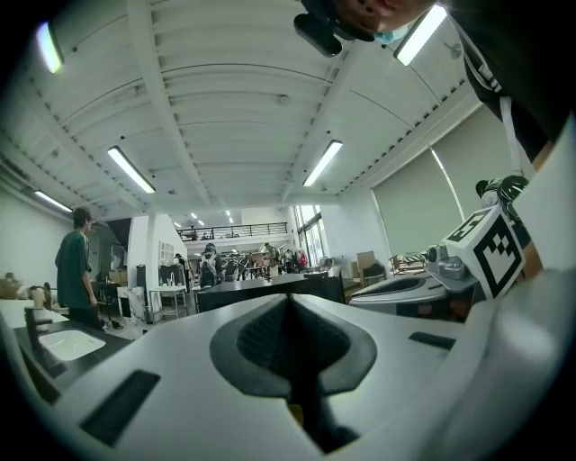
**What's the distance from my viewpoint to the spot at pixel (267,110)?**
156cm

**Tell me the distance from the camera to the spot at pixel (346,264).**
472cm

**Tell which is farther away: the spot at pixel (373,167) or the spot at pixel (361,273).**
The spot at pixel (361,273)

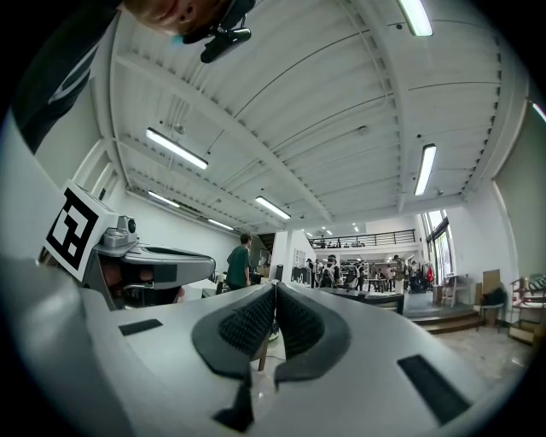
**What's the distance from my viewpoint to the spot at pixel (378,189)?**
259cm

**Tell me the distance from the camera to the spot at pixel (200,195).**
420cm

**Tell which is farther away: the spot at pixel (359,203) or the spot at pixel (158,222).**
The spot at pixel (158,222)

